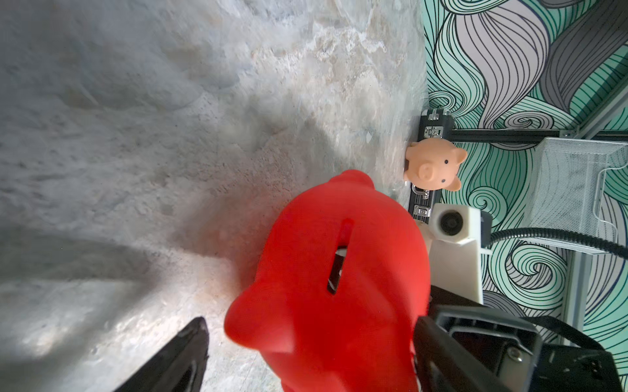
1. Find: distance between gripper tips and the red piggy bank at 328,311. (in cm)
Around 1.2 centimeters, I'd say.
